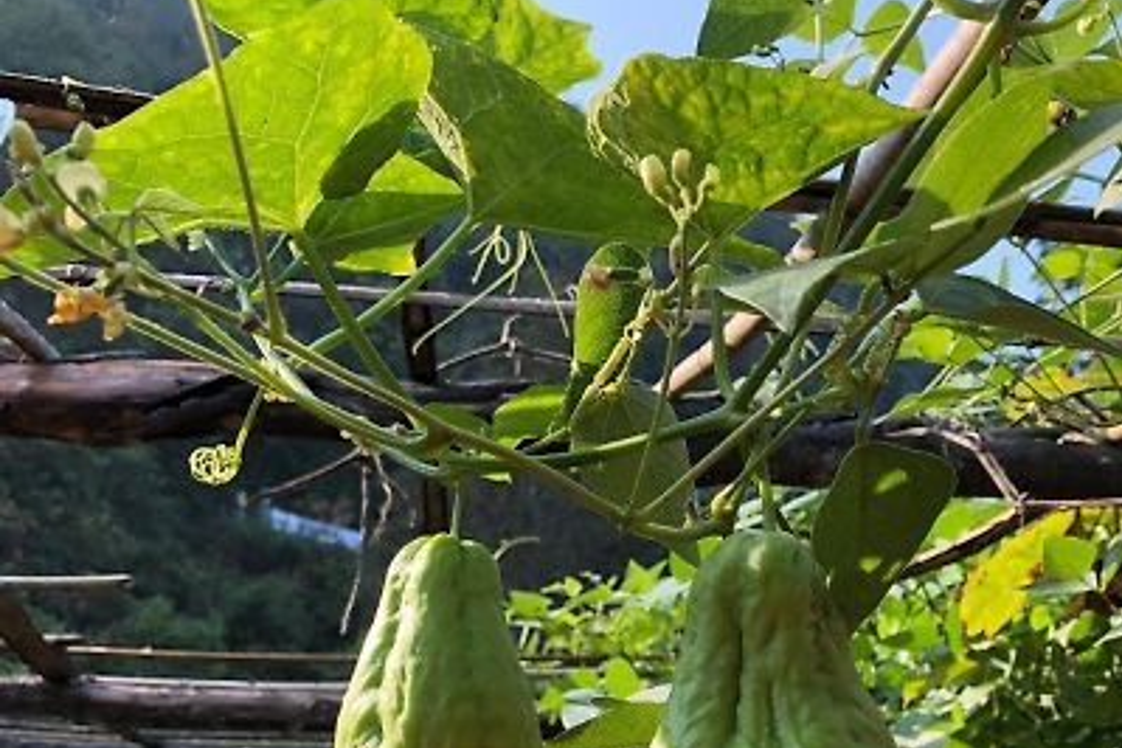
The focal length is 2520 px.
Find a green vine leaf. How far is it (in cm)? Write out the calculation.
Location: (274, 119)
Edges: (108, 203), (423, 43)
Size in pixels = √((423 - 108)² + (203 - 43)²) = 353 px
True size ≈ 11.0 cm
Distance = focal length · true size / size in pixels = 2520 · 11.0 / 353 = 78.5 cm
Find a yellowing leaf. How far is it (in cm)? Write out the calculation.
Location: (1008, 577)
Edges: (965, 628), (1058, 513)
Size in pixels = √((1058 - 965)² + (628 - 513)²) = 148 px
True size ≈ 9.9 cm
Distance = focal length · true size / size in pixels = 2520 · 9.9 / 148 = 168.6 cm
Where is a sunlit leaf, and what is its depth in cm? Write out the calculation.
Location: (735, 127)
Edges: (591, 116), (912, 119)
Size in pixels = √((912 - 591)² + (119 - 116)²) = 321 px
True size ≈ 9.5 cm
Distance = focal length · true size / size in pixels = 2520 · 9.5 / 321 = 74.6 cm
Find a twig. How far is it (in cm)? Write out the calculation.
Location: (971, 541)
Edges: (901, 577), (1047, 510)
Size in pixels = √((1047 - 901)² + (577 - 510)²) = 161 px
True size ≈ 10.6 cm
Distance = focal length · true size / size in pixels = 2520 · 10.6 / 161 = 165.9 cm
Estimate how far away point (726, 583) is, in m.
0.78
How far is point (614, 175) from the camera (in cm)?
78.3
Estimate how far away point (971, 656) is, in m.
1.86
